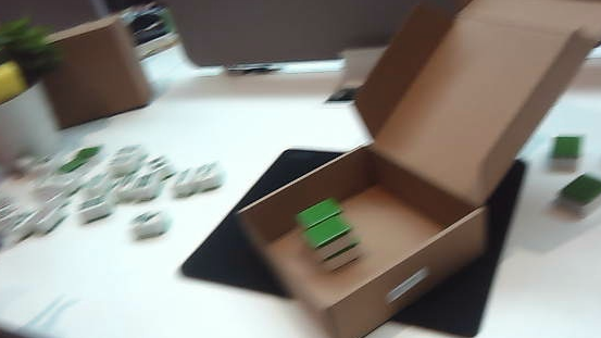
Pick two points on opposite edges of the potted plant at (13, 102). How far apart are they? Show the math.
Physical span ≈ 26.9 cm
Edge pixels: (13, 21), (13, 166)
Apparent span = 166 − 21 = 145 px
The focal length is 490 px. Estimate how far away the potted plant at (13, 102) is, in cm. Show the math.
Distance = focal length × physical span ÷ apparent span = 490 × 26.9 ÷ 145 = 90.9 cm
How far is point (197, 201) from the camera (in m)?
0.729
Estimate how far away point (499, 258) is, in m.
0.505
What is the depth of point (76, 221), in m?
0.764
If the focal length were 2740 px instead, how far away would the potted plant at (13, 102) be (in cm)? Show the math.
Distance = focal length × physical span ÷ apparent span = 2740 × 26.9 ÷ 145 = 508.3 cm
